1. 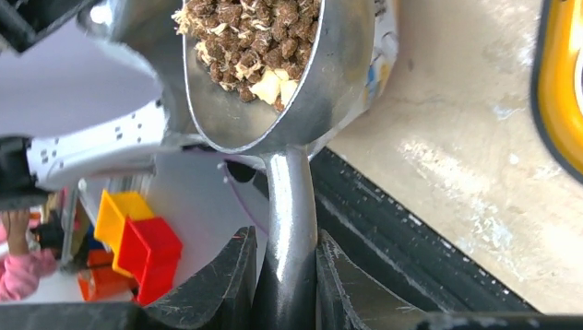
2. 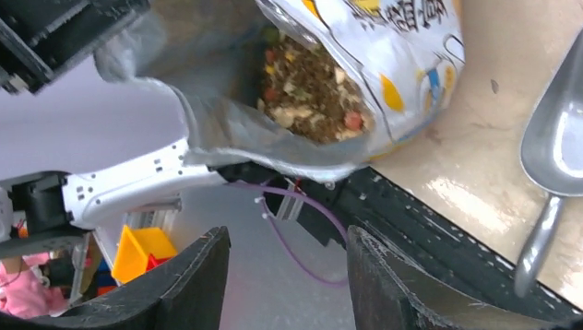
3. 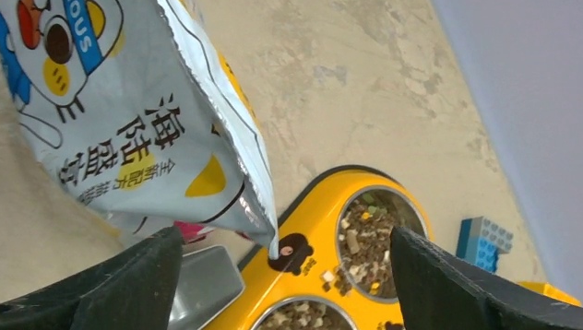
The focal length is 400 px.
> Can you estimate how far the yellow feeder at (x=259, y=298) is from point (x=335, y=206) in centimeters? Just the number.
13.7
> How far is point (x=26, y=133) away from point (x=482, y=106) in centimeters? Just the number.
65.9
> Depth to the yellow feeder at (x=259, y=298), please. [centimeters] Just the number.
39.0
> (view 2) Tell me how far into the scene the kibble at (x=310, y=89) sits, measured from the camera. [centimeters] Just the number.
35.7
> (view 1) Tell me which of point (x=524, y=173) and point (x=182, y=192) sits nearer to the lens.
point (x=524, y=173)
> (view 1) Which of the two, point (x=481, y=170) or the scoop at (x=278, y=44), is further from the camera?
point (x=481, y=170)
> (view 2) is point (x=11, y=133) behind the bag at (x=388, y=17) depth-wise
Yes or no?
yes
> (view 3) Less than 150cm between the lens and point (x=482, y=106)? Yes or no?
yes
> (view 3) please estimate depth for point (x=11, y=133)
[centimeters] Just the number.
37.6
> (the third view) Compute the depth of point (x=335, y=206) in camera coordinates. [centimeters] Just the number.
45.9
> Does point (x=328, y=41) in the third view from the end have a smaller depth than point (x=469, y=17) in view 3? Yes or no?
yes
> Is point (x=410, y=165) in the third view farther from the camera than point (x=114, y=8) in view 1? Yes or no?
yes
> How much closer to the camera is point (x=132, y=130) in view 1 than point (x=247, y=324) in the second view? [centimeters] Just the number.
14.3
